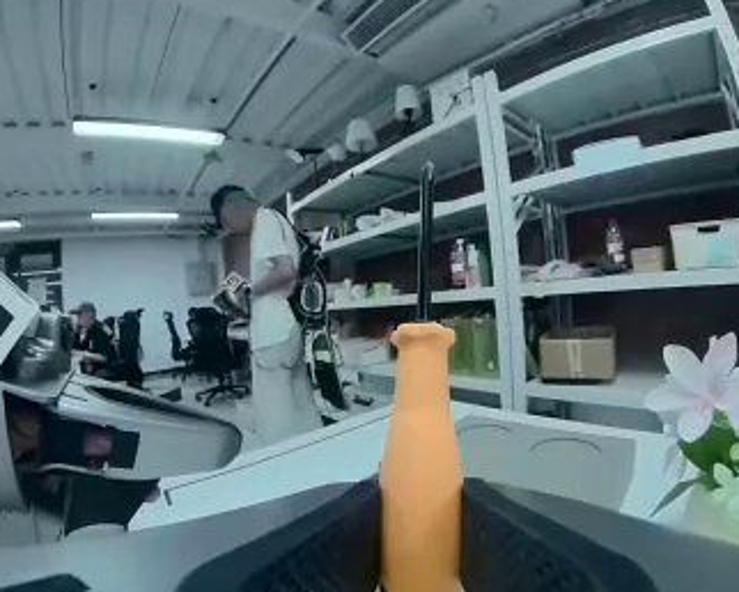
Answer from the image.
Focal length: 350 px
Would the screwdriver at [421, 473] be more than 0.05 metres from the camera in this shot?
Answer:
yes
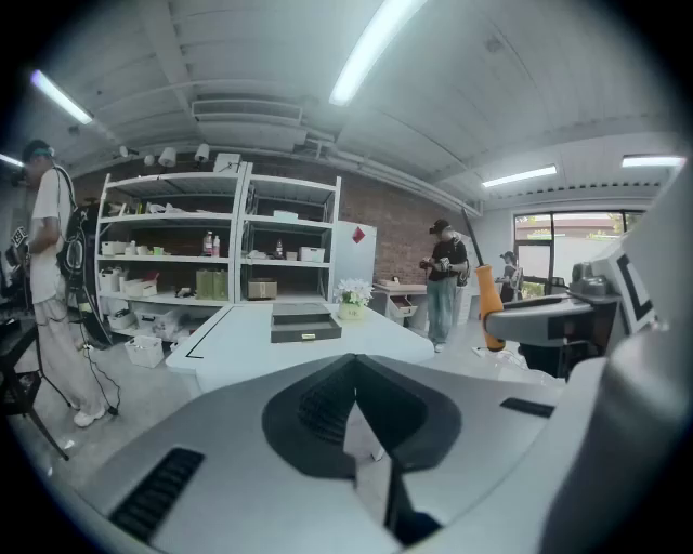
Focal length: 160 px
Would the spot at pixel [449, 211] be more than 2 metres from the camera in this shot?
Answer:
yes
